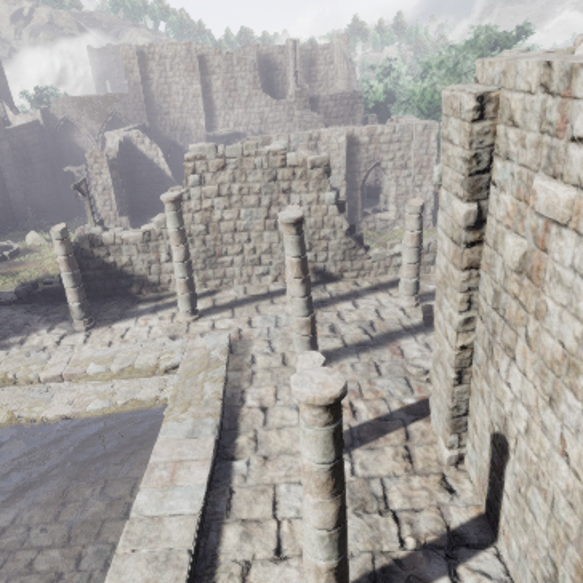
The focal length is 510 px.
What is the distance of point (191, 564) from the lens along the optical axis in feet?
24.6

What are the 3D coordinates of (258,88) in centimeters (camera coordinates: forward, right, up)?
(4633, -294, 1746)

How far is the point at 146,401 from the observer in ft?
41.7

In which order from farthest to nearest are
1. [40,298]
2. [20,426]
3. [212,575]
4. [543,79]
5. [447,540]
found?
[40,298], [20,426], [447,540], [212,575], [543,79]

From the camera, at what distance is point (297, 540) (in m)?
8.19

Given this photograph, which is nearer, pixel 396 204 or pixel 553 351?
pixel 553 351

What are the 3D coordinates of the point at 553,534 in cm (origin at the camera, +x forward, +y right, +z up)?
(617, 322, -301)

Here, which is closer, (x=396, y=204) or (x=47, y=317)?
(x=47, y=317)

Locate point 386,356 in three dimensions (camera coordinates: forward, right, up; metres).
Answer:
(13.55, 2.51, -1.77)

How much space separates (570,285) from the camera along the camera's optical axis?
5655 millimetres

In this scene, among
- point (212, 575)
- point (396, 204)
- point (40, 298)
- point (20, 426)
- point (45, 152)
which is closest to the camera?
point (212, 575)

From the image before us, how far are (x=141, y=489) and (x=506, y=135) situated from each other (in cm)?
813

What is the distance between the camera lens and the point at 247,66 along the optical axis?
45629 millimetres

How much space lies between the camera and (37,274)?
28.2 metres

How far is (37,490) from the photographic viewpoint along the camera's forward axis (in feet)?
32.4

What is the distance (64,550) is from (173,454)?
2.46 metres

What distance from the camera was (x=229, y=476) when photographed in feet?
31.5

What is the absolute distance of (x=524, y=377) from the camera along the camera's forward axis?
6767mm

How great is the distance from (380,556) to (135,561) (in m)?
3.85

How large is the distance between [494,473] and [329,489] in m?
3.66

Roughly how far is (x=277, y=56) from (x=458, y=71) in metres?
22.9

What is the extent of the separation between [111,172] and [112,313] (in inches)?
733

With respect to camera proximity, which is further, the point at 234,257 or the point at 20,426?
the point at 234,257
